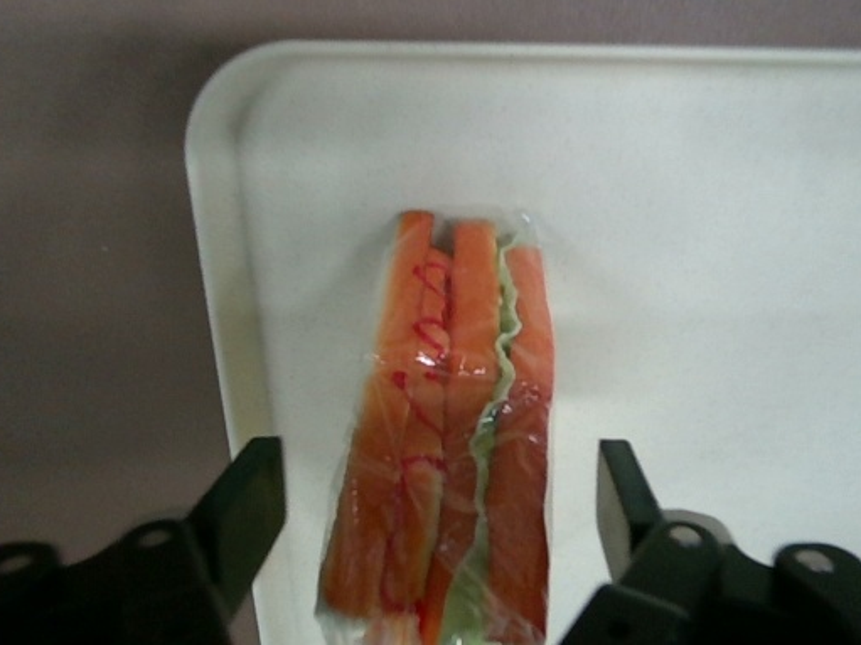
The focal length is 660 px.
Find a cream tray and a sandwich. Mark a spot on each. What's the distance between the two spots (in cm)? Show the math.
Cream tray: at (759, 260), depth ≈ 21.4 cm
Sandwich: at (445, 425), depth ≈ 14.6 cm
Gap across the image ≈ 10.4 cm
Depth gap = 21.4 − 14.6 = 6.8 cm
Total distance = √(gap across the image² + depth gap²) = √(10.4² + 6.8²) = 12.4 cm
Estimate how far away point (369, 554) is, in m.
0.125
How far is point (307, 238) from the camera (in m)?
0.204
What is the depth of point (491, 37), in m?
0.188
